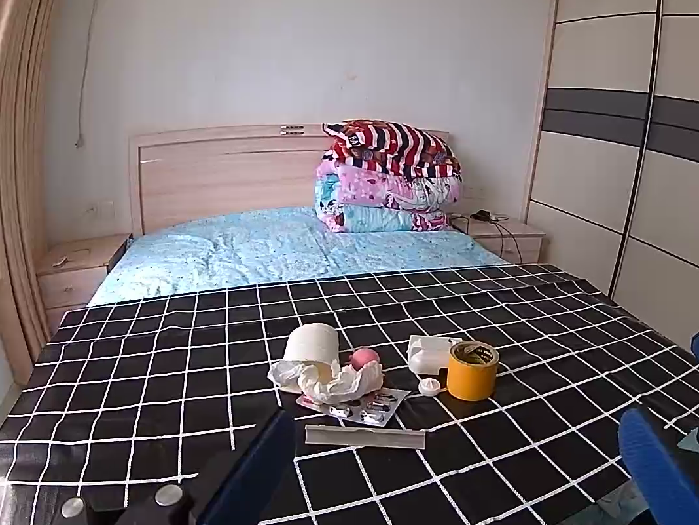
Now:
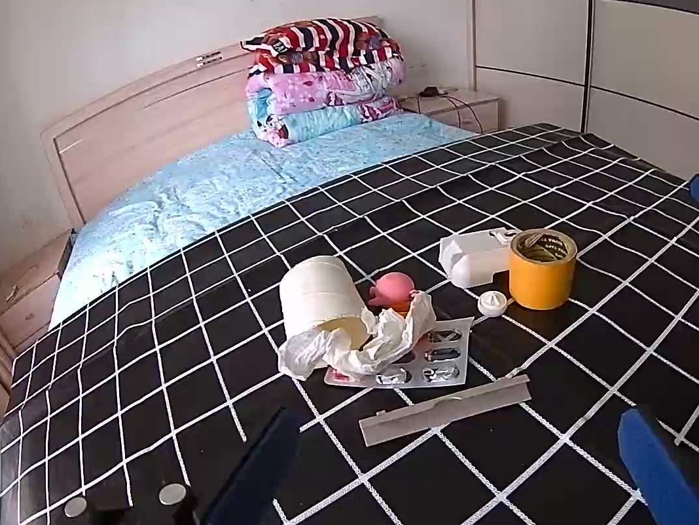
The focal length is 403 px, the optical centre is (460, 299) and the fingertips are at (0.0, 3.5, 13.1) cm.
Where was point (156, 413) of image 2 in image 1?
[174, 385]
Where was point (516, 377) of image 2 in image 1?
[419, 432]
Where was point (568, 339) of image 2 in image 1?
[472, 422]
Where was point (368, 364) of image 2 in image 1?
[324, 393]
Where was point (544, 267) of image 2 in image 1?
[469, 368]
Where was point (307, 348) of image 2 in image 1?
[289, 370]
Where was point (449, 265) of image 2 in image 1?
[410, 354]
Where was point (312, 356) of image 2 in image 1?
[290, 376]
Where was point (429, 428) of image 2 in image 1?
[348, 445]
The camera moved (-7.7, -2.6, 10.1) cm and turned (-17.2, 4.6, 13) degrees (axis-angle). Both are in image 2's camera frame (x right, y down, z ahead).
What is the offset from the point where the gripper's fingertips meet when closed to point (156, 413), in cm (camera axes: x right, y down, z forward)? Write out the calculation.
Same point in image 1: (174, 385)
Lens distortion: too large to triangulate
Depth by eye ≈ 21.5 cm
Right of the camera ≈ -21.4 cm
Down from the camera ≈ 8.1 cm
From the fingertips = (right, down, depth) - fingertips = (-21.4, 8.1, 21.5) - (0.0, 3.5, 13.1) = (-21.4, 4.6, 8.4) cm
Between the fingers? no
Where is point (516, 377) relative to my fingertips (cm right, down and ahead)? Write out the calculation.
Same point in image 1: (419, 432)
Lens distortion: small
Corrected for the turn = (419, 432) rotated by (17.2, -4.6, -13) degrees = (405, 317)
Disparity in x = 405 - 516 = -111 px
Pixels from centre = 405 - 460 = -55 px
Depth = (focal length × move right - pixels from centre × move ahead) / disparity = (403 × (-7.7) - (-55) × 10.1) / (-111) = (-3103.1 - (-555.5)) / (-111) = -2547.6 / (-111) = 23.0 cm
Right of the camera = (x - centre x) × depth / focal length = (516 - 460) × 23.0 / 403 = 3.2 cm
Down from the camera = (y - centre y) × depth / focal length = (377 - 299) × 23.0 / 403 = 4.5 cm
From the fingertips = (right, down, depth) - fingertips = (3.2, 4.5, 23.0) - (0.0, 3.5, 13.1) = (3.2, 1.0, 9.9) cm
Between the fingers? no
